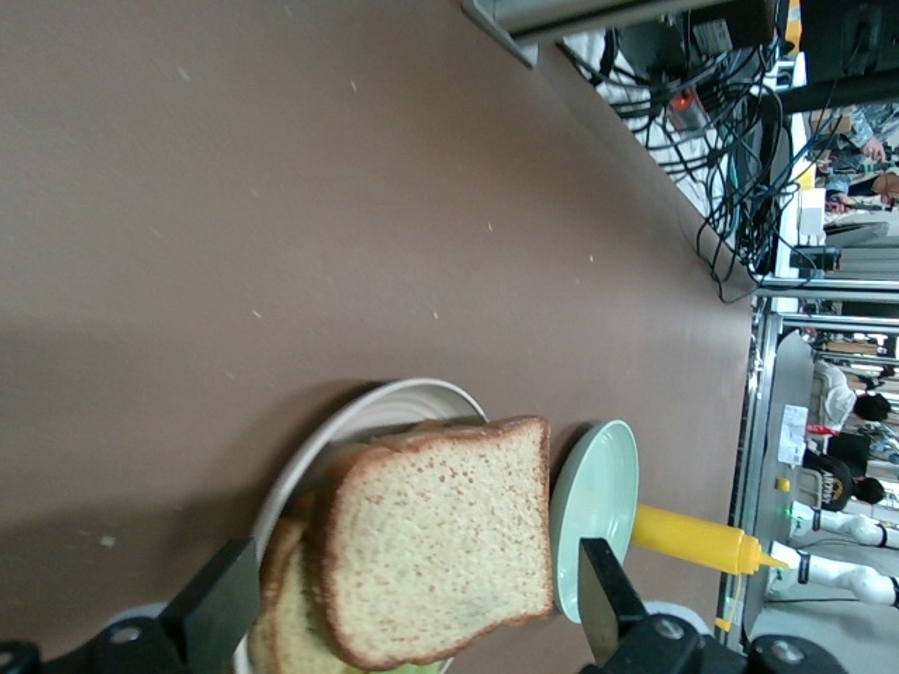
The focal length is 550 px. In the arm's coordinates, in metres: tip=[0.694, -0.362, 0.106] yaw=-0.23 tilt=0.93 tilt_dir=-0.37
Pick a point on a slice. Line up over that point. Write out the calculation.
Slice: pixel (431, 518)
Going straight down, the gripper lands at: (220, 462)
Gap right in the image ≈ 0.077 m
Gap up in the image ≈ -0.046 m
Image right, in the arm's axes = (cos(yaw), sin(yaw)) = (cos(-0.23), sin(-0.23)) = (0.974, -0.228)
Image up, in the arm's axes = (-sin(yaw), cos(yaw)) = (0.228, 0.974)
Move = gap right × image right + gap up × image up = 0.077 × (0.974, -0.228) + (-0.046) × (0.228, 0.974) = (0.065, -0.062) m
Goal = tip + move = (0.694, -0.362) + (0.065, -0.062) = (0.759, -0.424) m
Distance to move = √(0.065² + (-0.062)²) = 0.090 m
Lined up already (within 0.02 m)? 0.090 ≥ 0.02, so no
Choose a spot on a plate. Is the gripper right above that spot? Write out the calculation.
Plate: pixel (594, 494)
Going straight down, the gripper lands at: (220, 462)
Gap right in the image ≈ 0.391 m
Gap up in the image ≈ -0.178 m
Image right, in the arm's axes = (cos(yaw), sin(yaw)) = (cos(-0.23), sin(-0.23)) = (0.974, -0.228)
Image up, in the arm's axes = (-sin(yaw), cos(yaw)) = (0.228, 0.974)
Move = gap right × image right + gap up × image up = 0.391 × (0.974, -0.228) + (-0.178) × (0.228, 0.974) = (0.340, -0.263) m
Goal = tip + move = (0.694, -0.362) + (0.340, -0.263) = (1.034, -0.625) m
Distance to move = √(0.340² + (-0.263)²) = 0.430 m
Lined up (within 0.02 m)? 0.430 ≥ 0.02, so no
